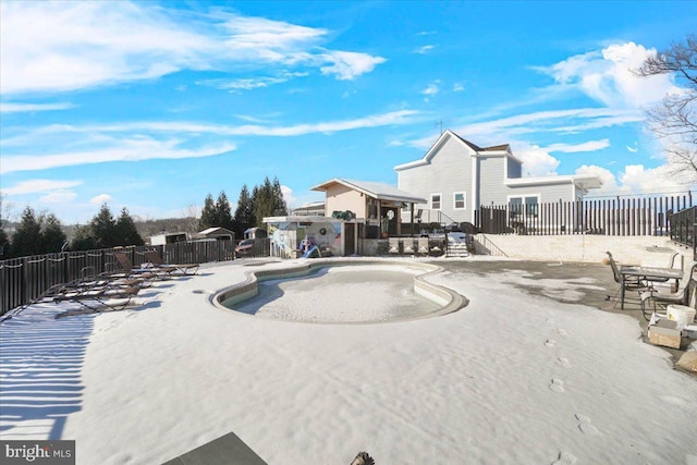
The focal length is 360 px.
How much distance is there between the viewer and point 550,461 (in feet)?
8.96

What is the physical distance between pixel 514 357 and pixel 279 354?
3.16 meters

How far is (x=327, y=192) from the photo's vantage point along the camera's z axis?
1022 inches

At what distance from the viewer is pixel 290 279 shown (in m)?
14.9

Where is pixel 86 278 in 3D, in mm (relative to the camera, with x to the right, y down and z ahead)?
(-7911, 1382, 10875)

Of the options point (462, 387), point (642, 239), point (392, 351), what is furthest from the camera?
point (642, 239)

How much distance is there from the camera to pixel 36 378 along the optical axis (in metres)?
4.31

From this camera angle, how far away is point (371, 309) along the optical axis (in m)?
9.27

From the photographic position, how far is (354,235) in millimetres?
22844

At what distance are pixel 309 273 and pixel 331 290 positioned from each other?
13.6ft

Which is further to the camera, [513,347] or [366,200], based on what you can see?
[366,200]

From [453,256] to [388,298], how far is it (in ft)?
35.5

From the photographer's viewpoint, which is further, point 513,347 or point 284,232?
point 284,232

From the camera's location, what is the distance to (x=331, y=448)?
2873 mm

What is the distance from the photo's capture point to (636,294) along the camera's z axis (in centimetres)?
898

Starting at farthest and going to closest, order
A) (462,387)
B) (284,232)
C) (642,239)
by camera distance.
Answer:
(284,232), (642,239), (462,387)

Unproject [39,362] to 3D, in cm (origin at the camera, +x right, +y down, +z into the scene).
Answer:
(-416, 174, 485)

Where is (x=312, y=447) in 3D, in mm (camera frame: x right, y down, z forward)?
(-293, 1720, 2887)

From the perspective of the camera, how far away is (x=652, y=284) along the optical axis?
8.19 m

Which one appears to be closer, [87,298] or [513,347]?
[513,347]

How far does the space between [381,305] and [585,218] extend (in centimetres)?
1419

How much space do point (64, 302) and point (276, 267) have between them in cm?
776

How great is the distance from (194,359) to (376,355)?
2.42 metres
